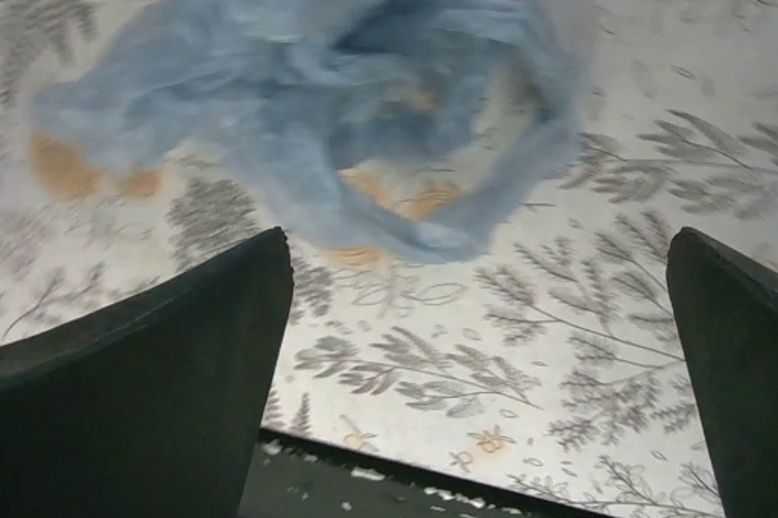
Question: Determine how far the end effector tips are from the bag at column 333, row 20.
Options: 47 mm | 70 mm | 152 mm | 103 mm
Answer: 70 mm

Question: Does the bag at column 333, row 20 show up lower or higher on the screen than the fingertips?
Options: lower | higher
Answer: higher

